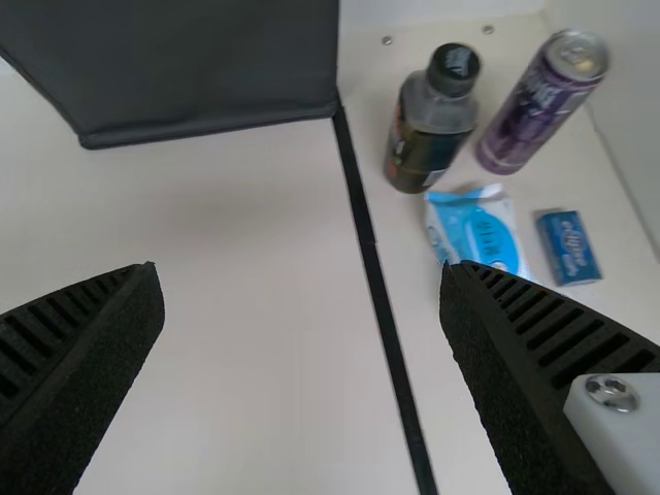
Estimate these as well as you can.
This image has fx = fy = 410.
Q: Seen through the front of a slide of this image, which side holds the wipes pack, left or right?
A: right
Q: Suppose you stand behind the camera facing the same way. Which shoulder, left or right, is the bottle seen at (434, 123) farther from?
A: left
